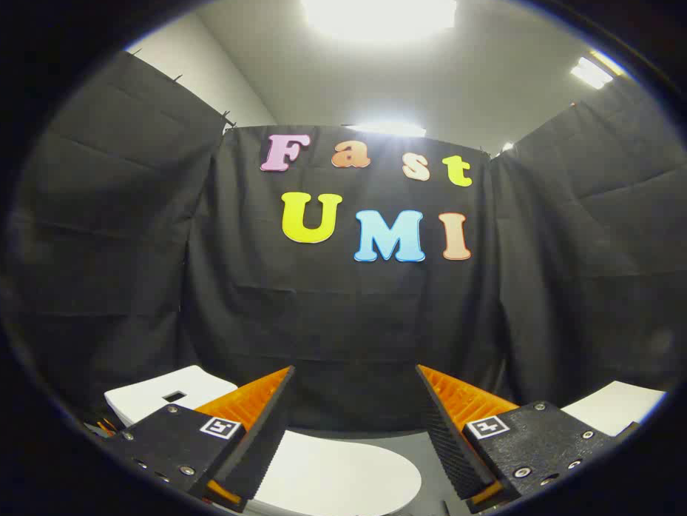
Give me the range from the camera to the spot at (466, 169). 137.3 cm.
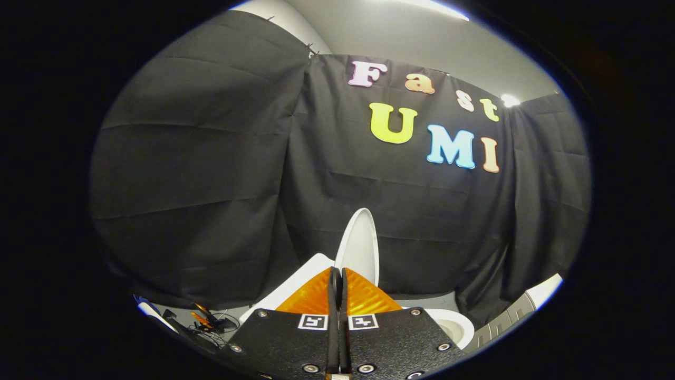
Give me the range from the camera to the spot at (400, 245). 109.3 cm.
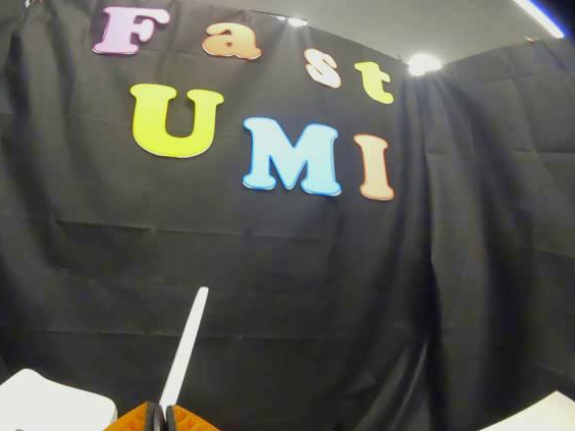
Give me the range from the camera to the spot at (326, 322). 124.6 cm.
